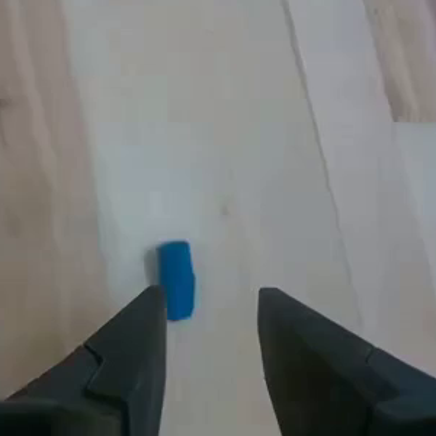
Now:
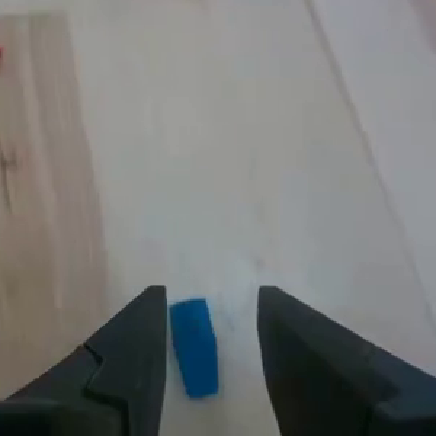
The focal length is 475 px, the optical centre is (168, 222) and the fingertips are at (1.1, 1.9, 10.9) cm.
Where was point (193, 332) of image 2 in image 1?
[176, 268]
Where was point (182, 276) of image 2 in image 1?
[163, 218]
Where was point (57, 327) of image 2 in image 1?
[57, 262]
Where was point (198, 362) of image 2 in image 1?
[180, 293]
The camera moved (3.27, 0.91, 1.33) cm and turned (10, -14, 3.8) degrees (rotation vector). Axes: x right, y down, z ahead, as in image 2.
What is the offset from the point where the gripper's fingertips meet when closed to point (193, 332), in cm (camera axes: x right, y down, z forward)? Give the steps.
In image 1: (176, 268)
Lens distortion: small
Corrected for the turn = (176, 268) rotated by (-10, 14, -3.8) degrees = (304, 353)
Shift in x = 304 - 193 = 111 px
Pixels from centre = 304 - 168 = 136 px
Depth = (focal length * move right - pixels from centre * move ahead) / shift = (475 * 3.27 - 136 * 1.33) / 111 = (1553.25 - 180.88) / 111 = 1372.37 / 111 = 12.4 cm
Right of the camera = (x - centre x) * depth / focal length = (193 - 168) * 12.4 / 475 = 0.7 cm
Down from the camera = (y - centre y) * depth / focal length = (332 - 222) * 12.4 / 475 = 2.9 cm
From the fingertips = (right, down, depth) - fingertips = (0.7, 2.9, 12.4) - (1.1, 1.9, 10.9) = (-0.4, 1.0, 1.5) cm
Would closing now pinch that exact spot? maybe
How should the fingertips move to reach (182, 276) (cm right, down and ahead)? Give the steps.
In image 1: (163, 218)
Lens distortion: small
Corrected for the turn = (163, 218) rotated by (-10, 14, -3.8) degrees = (285, 299)
Shift in x = 285 - 182 = 103 px
Pixels from centre = 285 - 168 = 117 px
Depth = (focal length * move right - pixels from centre * move ahead) / shift = (475 * 3.27 - 117 * 1.33) / 103 = (1553.25 - 155.61) / 103 = 1397.64 / 103 = 13.6 cm
Right of the camera = (x - centre x) * depth / focal length = (182 - 168) * 13.6 / 475 = 0.4 cm
Down from the camera = (y - centre y) * depth / focal length = (276 - 222) * 13.6 / 475 = 1.5 cm
From the fingertips = (right, down, depth) - fingertips = (0.4, 1.5, 13.6) - (1.1, 1.9, 10.9) = (-0.7, -0.4, 2.7) cm
Would closing now pinch that exact spot? no
